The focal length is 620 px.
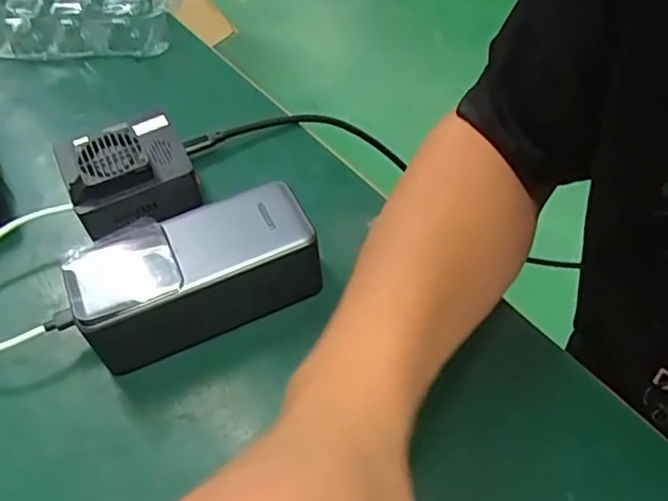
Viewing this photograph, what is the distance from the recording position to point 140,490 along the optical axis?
0.997ft

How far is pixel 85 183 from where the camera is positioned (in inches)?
14.61

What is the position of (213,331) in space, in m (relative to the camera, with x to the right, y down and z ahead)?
(-0.068, 0.046, 0.346)

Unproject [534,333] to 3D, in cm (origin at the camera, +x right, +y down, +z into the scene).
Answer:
(10.9, 4.5, 33.2)

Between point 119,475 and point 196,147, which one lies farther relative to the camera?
point 196,147

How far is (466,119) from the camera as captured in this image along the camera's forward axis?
0.349 meters

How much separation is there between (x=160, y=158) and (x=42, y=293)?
0.366ft

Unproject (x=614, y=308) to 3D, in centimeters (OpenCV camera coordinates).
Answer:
(15.2, 3.2, 33.2)

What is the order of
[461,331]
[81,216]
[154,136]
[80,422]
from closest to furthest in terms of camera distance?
[461,331]
[80,422]
[81,216]
[154,136]

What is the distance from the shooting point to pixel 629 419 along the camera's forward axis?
12.14 inches

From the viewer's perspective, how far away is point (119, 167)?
377 millimetres

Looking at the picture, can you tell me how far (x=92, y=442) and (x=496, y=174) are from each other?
0.250m

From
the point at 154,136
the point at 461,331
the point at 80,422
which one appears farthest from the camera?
the point at 154,136

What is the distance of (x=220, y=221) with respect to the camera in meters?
0.338

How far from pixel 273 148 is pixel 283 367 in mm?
169

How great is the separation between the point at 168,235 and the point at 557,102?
209mm

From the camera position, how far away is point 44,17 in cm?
50.6

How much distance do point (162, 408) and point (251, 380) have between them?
4.9 centimetres

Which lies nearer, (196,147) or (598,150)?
(598,150)

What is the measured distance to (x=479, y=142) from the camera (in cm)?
33.1

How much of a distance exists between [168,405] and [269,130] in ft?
0.692

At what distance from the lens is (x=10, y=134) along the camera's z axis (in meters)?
0.470

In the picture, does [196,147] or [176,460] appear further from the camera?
[196,147]
